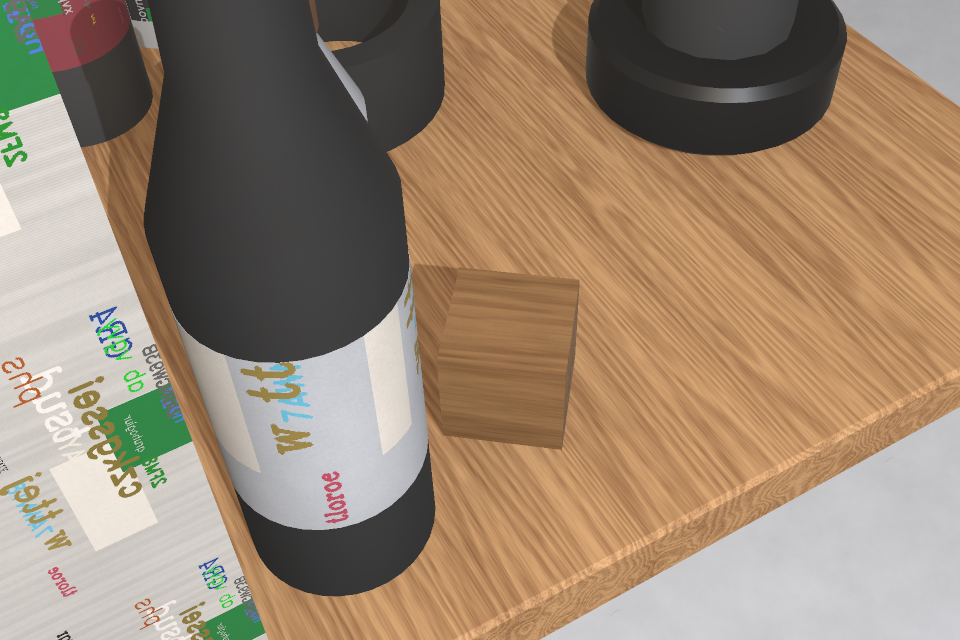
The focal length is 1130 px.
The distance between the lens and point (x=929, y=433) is 114 cm.
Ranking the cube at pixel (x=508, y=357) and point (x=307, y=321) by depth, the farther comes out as the cube at pixel (x=508, y=357).
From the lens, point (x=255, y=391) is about 27 cm away.
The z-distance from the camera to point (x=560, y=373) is 35 cm.
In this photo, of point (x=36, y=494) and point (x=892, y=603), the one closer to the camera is point (x=36, y=494).
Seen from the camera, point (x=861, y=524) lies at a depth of 108 cm.
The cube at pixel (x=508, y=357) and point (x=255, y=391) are 11 cm apart.
